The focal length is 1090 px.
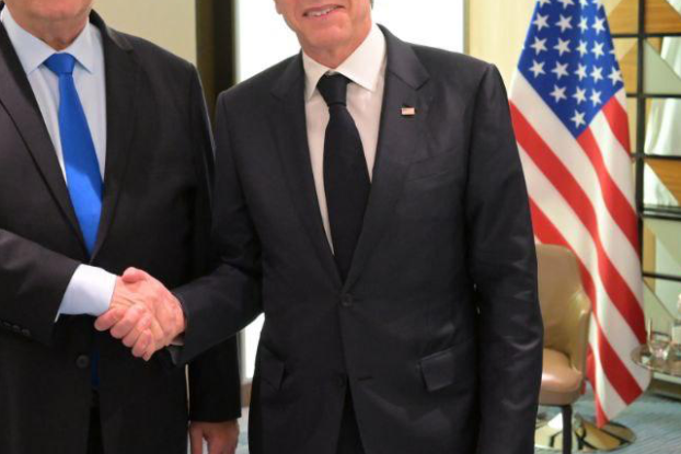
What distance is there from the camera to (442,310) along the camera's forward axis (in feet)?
6.12

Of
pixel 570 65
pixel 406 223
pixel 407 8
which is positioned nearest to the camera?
pixel 406 223

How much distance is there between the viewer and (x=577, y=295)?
448cm

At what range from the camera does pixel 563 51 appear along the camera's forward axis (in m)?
4.62

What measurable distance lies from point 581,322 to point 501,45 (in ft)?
6.46

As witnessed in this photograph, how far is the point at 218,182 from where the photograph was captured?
6.50 feet

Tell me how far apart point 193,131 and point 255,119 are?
18 centimetres

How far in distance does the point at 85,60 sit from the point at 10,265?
457 millimetres

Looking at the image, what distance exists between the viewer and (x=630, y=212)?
4518mm

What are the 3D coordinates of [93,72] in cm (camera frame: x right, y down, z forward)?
(-46, -28, 198)

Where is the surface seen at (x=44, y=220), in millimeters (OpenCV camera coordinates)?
(-506, -11, 1836)

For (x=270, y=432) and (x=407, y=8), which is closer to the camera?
(x=270, y=432)

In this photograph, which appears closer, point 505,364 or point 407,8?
point 505,364

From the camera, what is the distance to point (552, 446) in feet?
15.5

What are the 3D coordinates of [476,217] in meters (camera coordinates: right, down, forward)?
(0.23, -0.02, 1.86)

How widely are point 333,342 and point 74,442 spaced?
1.56 feet

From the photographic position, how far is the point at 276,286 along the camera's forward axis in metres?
1.90

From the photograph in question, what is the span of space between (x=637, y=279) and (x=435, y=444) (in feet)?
9.36

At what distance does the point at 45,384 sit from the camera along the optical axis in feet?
6.06

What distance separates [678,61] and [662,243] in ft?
2.74

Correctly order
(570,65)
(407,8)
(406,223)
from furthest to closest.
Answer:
(407,8)
(570,65)
(406,223)

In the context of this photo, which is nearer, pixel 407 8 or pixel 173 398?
pixel 173 398

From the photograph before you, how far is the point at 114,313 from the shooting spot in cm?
175
